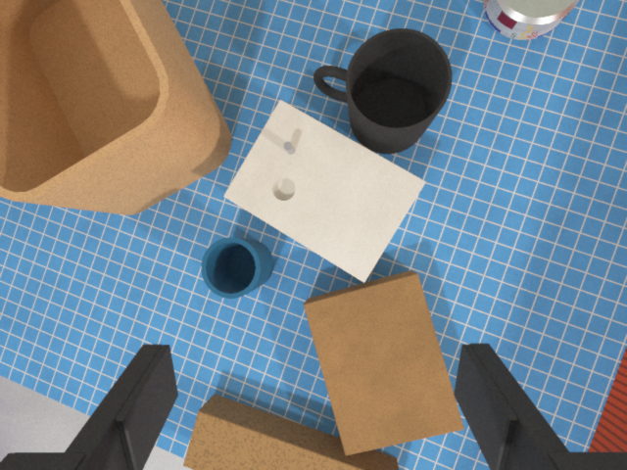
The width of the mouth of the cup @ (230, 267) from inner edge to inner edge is 5 centimetres.
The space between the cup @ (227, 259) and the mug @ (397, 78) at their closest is 15 centimetres.
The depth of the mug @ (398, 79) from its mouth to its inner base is 8 centimetres.
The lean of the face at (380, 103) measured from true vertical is 90 deg.
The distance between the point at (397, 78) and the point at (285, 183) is 17 centimetres.
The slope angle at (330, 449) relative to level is 90 deg.
